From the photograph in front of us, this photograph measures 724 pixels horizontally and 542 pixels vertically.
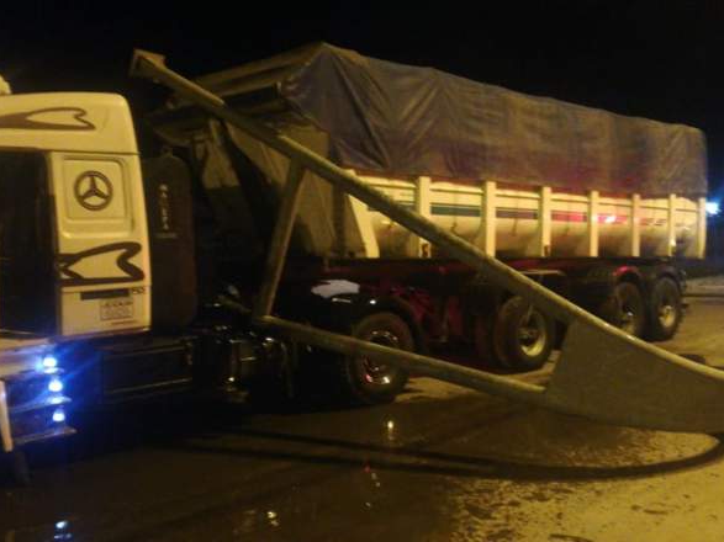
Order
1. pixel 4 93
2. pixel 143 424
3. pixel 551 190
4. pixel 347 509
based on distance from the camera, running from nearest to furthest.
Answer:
1. pixel 347 509
2. pixel 4 93
3. pixel 143 424
4. pixel 551 190

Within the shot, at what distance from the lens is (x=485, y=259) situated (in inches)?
246

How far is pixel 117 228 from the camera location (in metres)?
6.50

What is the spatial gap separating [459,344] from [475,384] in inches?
166

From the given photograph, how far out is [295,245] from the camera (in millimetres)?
8477

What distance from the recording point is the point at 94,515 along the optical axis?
5475mm

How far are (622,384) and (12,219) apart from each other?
15.3 ft

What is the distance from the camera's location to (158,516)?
5419 mm

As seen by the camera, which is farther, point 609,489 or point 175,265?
point 175,265

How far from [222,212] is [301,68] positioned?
71.3 inches

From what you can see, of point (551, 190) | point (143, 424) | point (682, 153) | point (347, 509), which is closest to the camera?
point (347, 509)

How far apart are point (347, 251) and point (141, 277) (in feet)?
7.78

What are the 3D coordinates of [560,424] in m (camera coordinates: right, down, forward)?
(1.81, 1.40, 7.73)

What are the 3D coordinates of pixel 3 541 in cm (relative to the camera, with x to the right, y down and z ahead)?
(-211, 160, 508)

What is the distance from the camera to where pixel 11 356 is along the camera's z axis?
19.7 ft

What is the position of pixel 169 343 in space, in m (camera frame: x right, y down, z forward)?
(-1.56, 0.59, 6.97)

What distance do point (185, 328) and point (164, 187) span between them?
4.00ft

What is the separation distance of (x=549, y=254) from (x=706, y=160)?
15.9 feet

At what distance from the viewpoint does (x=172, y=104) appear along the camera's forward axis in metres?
9.11

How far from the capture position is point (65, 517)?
17.8 ft

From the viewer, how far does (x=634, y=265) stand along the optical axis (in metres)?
13.1

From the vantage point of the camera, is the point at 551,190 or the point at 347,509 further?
the point at 551,190
